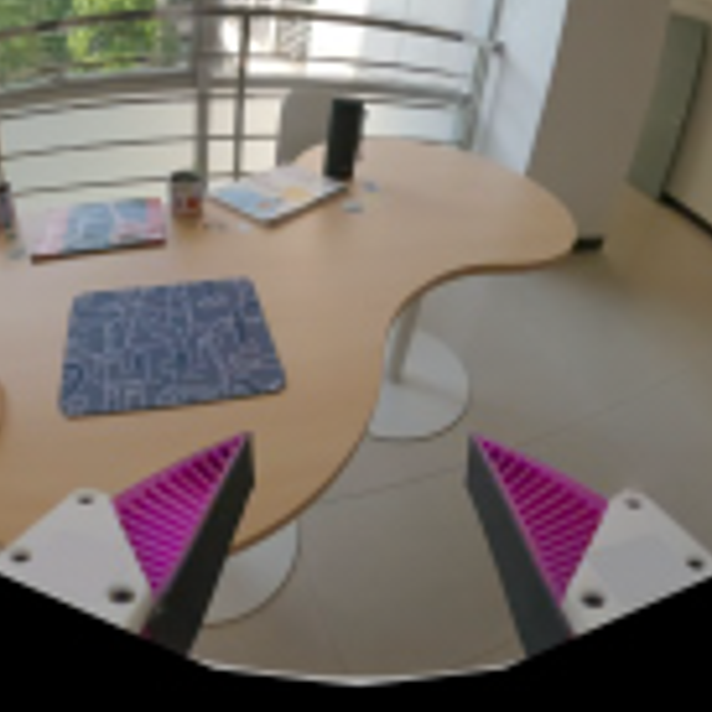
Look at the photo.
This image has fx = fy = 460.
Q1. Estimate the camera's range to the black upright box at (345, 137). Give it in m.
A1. 1.029 m

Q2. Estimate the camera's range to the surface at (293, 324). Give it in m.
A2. 0.670 m

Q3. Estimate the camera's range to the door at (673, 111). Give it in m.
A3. 3.422 m

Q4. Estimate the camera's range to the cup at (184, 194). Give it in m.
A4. 0.816 m

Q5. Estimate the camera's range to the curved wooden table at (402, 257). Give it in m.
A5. 0.856 m

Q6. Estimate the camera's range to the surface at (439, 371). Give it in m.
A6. 1.716 m

